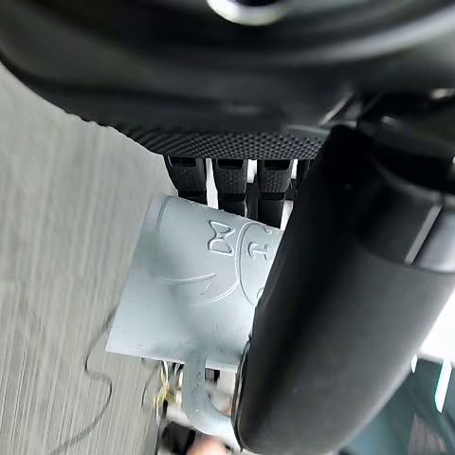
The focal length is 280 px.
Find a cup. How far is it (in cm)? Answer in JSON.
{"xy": [190, 285], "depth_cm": 10.9}
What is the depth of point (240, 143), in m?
0.08
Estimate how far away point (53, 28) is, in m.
0.04
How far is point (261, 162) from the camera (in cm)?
11.9
